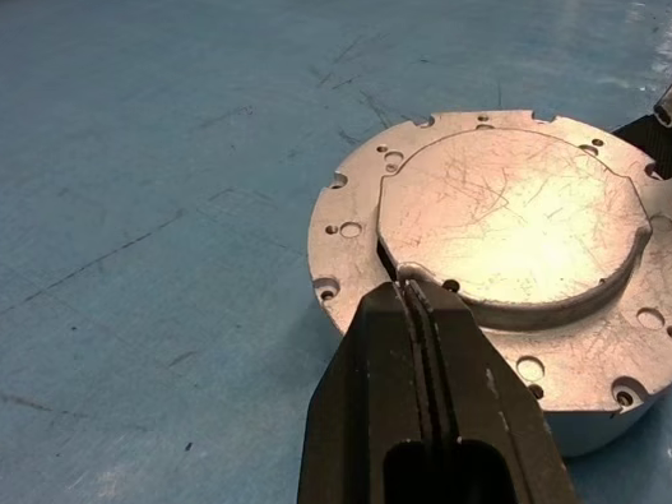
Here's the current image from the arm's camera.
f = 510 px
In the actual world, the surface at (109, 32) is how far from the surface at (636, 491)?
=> ~0.391 metres
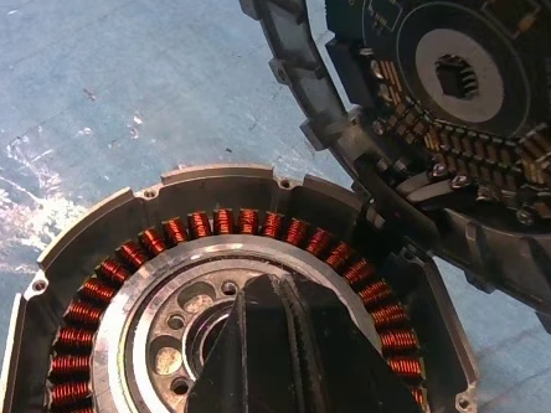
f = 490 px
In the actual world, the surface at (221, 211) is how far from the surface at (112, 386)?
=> ~0.049 metres
